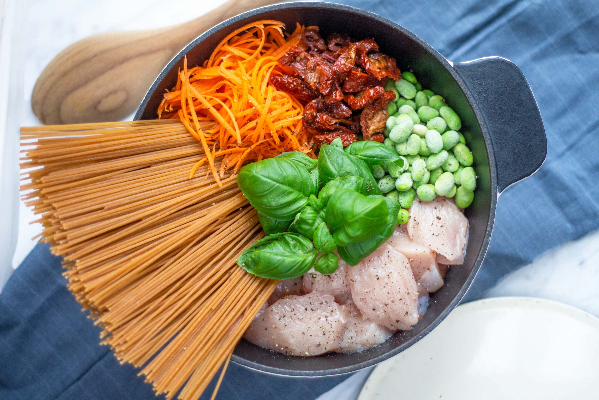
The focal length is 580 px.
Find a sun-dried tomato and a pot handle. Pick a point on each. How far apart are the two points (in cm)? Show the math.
Sun-dried tomato: pixel (375, 116), depth ≈ 43.4 cm
Pot handle: pixel (507, 116), depth ≈ 42.2 cm
Difference in the image plane ≈ 9.3 cm
Depth difference = 43.4 - 42.2 = 1.2 cm
Total distance = sqrt(difference in the image plane^2 + depth difference^2) = sqrt(9.3^2 + 1.2^2) = 9.4 cm
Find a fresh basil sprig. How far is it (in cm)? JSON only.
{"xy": [279, 256], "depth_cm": 38.1}
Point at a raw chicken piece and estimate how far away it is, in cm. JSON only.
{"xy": [299, 325], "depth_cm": 41.9}
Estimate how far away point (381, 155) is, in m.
0.40
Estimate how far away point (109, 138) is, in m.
0.39
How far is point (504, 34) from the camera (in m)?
0.50
